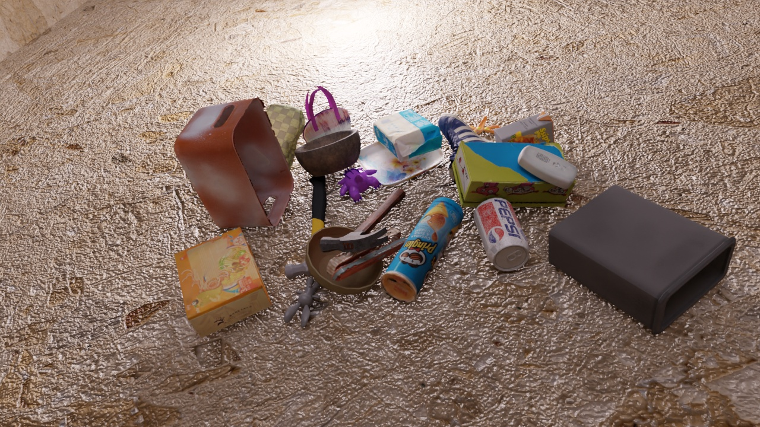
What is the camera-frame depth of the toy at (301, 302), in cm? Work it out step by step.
Edges: (313, 277), (286, 322)
Actual size across the view ≈ 10.0 cm
Size in the image = √((313 - 286)² + (322 - 277)²) = 52 px
Focal length ≈ 540 px
Distance from the camera = focal length × actual size / size in the image = 540 × 10.0 / 52 = 103.8 cm
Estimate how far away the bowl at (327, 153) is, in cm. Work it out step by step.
Edges: (297, 160), (360, 137)
Actual size across the view ≈ 16.1 cm
Size in the image = √((360 - 297)² + (160 - 137)²) = 67 px
Distance from the camera = focal length × actual size / size in the image = 540 × 16.1 / 67 = 129.8 cm
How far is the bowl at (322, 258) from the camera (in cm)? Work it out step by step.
Edges: (305, 262), (382, 262)
Actual size across the view ≈ 14.8 cm
Size in the image = 382 - 305 = 77 px
Distance from the camera = focal length × actual size / size in the image = 540 × 14.8 / 77 = 103.8 cm
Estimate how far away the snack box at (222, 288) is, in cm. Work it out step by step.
Edges: (201, 242), (235, 322)
Actual size across the view ≈ 17.2 cm
Size in the image = √((235 - 201)² + (322 - 242)²) = 87 px
Distance from the camera = focal length × actual size / size in the image = 540 × 17.2 / 87 = 106.8 cm
